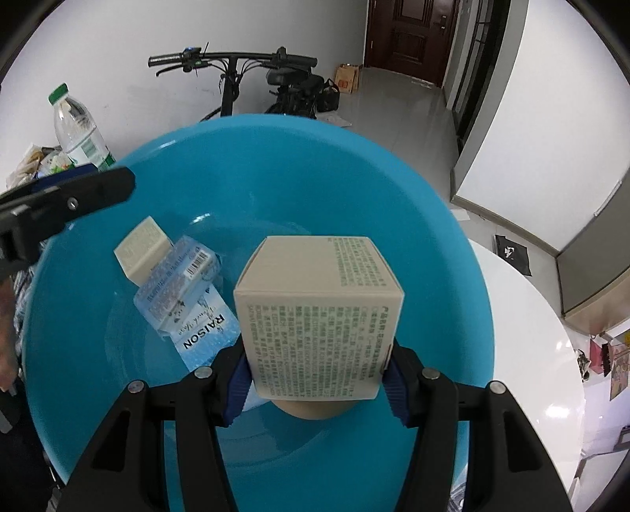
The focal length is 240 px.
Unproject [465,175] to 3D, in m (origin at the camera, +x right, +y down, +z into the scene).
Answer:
(0.866, -0.506, 1.121)

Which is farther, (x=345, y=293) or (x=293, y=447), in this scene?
(x=293, y=447)

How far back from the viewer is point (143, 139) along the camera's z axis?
2.113 feet

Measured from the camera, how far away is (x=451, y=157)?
153.5 centimetres

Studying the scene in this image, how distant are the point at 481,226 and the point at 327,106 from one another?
4.945 feet

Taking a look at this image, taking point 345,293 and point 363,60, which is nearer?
point 345,293

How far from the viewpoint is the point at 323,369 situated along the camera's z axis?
91 mm

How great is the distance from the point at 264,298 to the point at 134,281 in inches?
6.55

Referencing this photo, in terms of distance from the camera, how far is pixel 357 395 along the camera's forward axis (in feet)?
0.316

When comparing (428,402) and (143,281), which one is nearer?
(428,402)

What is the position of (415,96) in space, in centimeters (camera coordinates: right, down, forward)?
(119.5, -195.5, 215.6)

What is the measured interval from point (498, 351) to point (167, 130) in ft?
3.709

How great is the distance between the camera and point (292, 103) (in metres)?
0.978

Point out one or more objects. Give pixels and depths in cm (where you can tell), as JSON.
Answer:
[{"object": "big blue basin", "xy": [354, 157], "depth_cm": 16.3}, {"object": "beige cube carton", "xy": [319, 311], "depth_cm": 7.9}, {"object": "round tan disc", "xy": [311, 409], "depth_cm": 12.4}, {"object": "green cap", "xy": [58, 94]}, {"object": "barcode", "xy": [196, 262], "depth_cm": 17.1}, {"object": "flat beige box", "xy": [141, 244], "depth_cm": 17.3}]

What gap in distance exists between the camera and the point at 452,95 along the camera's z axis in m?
1.940

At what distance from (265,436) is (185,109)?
3.632 feet

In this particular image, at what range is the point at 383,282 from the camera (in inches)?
3.25

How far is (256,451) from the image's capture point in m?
0.138
